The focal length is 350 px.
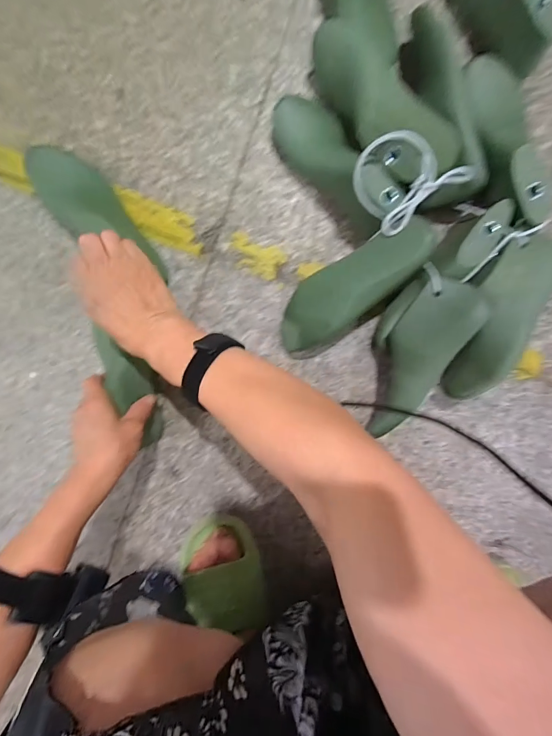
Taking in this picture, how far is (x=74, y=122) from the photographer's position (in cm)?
43.6

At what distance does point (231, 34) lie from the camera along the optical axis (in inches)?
16.74

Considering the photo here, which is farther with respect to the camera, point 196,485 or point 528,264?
point 196,485

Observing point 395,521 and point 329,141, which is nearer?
point 395,521

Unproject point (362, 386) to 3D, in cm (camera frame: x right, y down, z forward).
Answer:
(11.4, 2.4, 46.2)

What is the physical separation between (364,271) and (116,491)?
42.4 cm

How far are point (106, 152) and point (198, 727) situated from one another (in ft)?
1.763

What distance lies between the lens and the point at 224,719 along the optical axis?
0.183 metres

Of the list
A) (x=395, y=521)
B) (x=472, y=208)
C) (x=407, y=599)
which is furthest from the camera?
(x=472, y=208)

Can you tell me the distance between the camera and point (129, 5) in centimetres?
42.5

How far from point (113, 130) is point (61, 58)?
0.321 feet

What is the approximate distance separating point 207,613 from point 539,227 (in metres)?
0.584

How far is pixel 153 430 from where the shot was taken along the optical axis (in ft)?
1.482

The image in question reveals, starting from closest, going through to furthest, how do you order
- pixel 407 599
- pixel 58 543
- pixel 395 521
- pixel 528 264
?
pixel 407 599 → pixel 395 521 → pixel 58 543 → pixel 528 264

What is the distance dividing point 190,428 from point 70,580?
8.00 inches

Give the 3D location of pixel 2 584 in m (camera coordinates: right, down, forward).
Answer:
(-0.223, 0.176, 0.287)

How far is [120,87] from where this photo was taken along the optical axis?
431 mm

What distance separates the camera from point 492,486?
0.478m

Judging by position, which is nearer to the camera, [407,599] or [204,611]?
[407,599]

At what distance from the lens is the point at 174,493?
481 millimetres

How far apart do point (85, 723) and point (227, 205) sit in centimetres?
46.1

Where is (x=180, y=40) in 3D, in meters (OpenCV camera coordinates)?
(-0.111, -0.385, 0.426)

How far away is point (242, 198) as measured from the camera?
44.1cm
